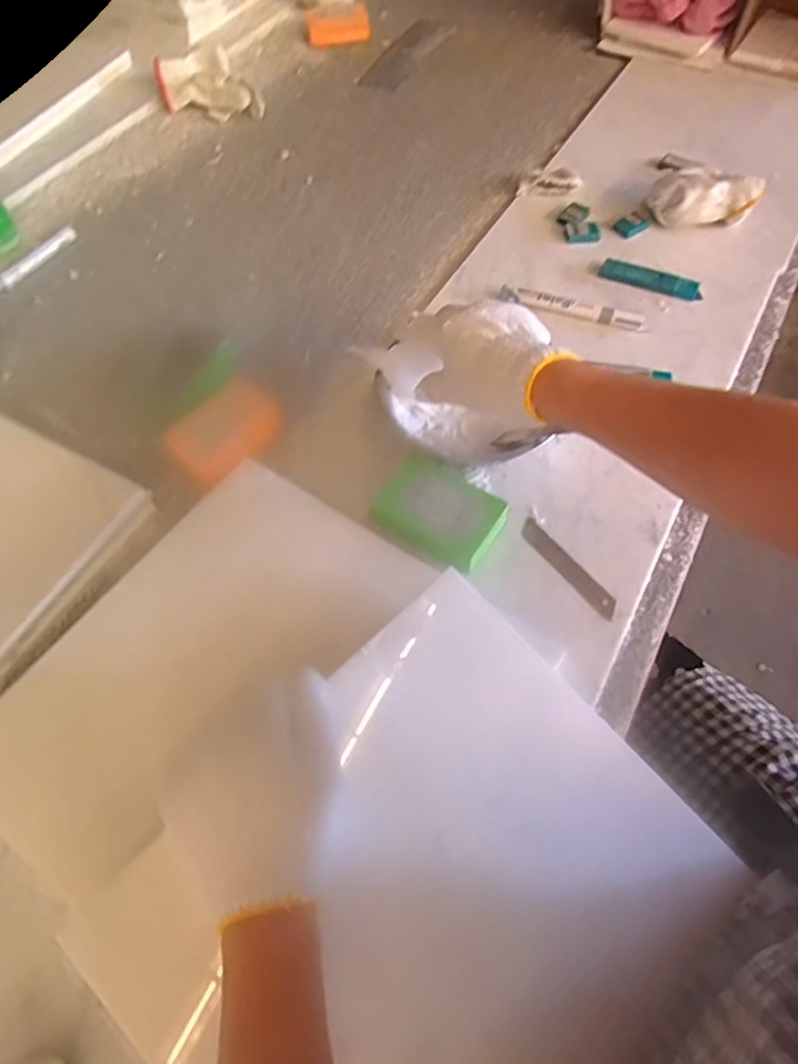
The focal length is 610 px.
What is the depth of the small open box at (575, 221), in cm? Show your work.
Opposite edges: (557, 223), (597, 223)
Actual size ~ 4.6 cm
Apparent size = 597 - 557 = 40 px
Depth = focal length * actual size / apparent size = 610 * 4.6 / 40 = 70.2 cm
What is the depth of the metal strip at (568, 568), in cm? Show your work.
Opposite edges: (523, 523), (613, 614)
Actual size ~ 10.2 cm
Apparent size = sqrt((613 - 523)**2 + (614 - 523)**2) = 128 px
Depth = focal length * actual size / apparent size = 610 * 10.2 / 128 = 48.6 cm
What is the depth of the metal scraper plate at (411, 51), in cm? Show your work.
Opposite edges: (370, 88), (438, 22)
Actual size ~ 14.4 cm
Apparent size = sqrt((438 - 370)**2 + (88 - 22)**2) = 95 px
Depth = focal length * actual size / apparent size = 610 * 14.4 / 95 = 92.5 cm
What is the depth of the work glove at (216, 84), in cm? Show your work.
Opposite edges: (159, 94), (260, 94)
Actual size ~ 13.9 cm
Apparent size = 260 - 159 = 101 px
Depth = focal length * actual size / apparent size = 610 * 13.9 / 101 = 84.0 cm
